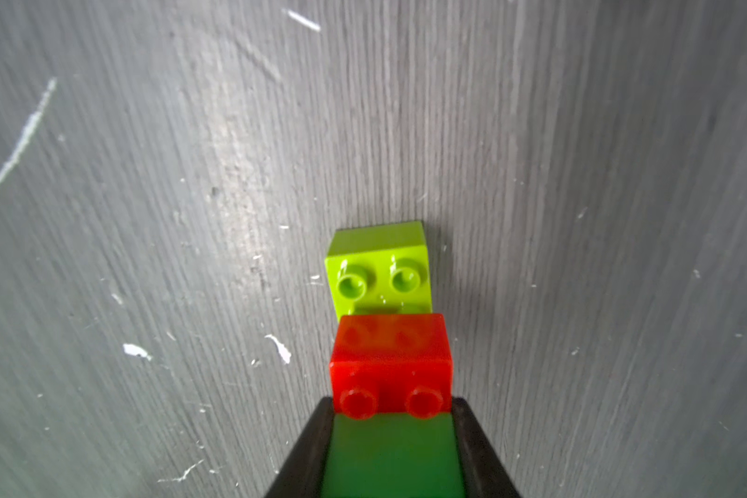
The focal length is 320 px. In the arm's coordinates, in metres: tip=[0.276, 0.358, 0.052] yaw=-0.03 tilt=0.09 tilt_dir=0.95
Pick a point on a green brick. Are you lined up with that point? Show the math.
Green brick: pixel (390, 457)
Where the gripper would land: (400, 328)
Offset right in the image ≈ -0.004 m
Offset up in the image ≈ 0.011 m, ignoring height (the point only appears below the landing spot because of the viewpoint)
Image right, in the arm's axes = (cos(yaw), sin(yaw)) = (cos(-0.03), sin(-0.03)) = (1.000, -0.030)
Image up, in the arm's axes = (-sin(yaw), cos(yaw)) = (0.030, 1.000)
Move = offset right * image right + offset up * image up = -0.004 * (1.000, -0.030) + 0.011 * (0.030, 1.000) = (-0.004, 0.011) m
Target = tip + move = (0.276, 0.358) + (-0.004, 0.011) = (0.272, 0.369) m
Length of the move = sqrt((-0.004)^2 + 0.011^2) = 0.012 m
Lined up (within 0.02 m)? 0.012 < 0.02, so yes
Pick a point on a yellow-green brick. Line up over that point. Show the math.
Yellow-green brick: pixel (381, 271)
Where the gripper would land: (400, 328)
Offset right in the image ≈ -0.006 m
Offset up in the image ≈ 0.037 m
Image right, in the arm's axes = (cos(yaw), sin(yaw)) = (cos(-0.03), sin(-0.03)) = (1.000, -0.030)
Image up, in the arm's axes = (-sin(yaw), cos(yaw)) = (0.030, 1.000)
Move = offset right * image right + offset up * image up = -0.006 * (1.000, -0.030) + 0.037 * (0.030, 1.000) = (-0.005, 0.037) m
Target = tip + move = (0.276, 0.358) + (-0.005, 0.037) = (0.271, 0.395) m
Length of the move = sqrt((-0.005)^2 + 0.037^2) = 0.037 m
Lined up already (within 0.02 m)? 0.037 >= 0.02, so no
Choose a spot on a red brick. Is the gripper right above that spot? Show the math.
Red brick: pixel (390, 358)
Where the gripper would land: (400, 328)
Offset right in the image ≈ -0.004 m
Offset up in the image ≈ 0.027 m, ignoring height (the point only appears below the landing spot because of the viewpoint)
Image right, in the arm's axes = (cos(yaw), sin(yaw)) = (cos(-0.03), sin(-0.03)) = (1.000, -0.030)
Image up, in the arm's axes = (-sin(yaw), cos(yaw)) = (0.030, 1.000)
Move = offset right * image right + offset up * image up = -0.004 * (1.000, -0.030) + 0.027 * (0.030, 1.000) = (-0.003, 0.027) m
Target = tip + move = (0.276, 0.358) + (-0.003, 0.027) = (0.273, 0.385) m
Length of the move = sqrt((-0.003)^2 + 0.027^2) = 0.027 m
Lined up (within 0.02 m)? 0.027 >= 0.02, so no
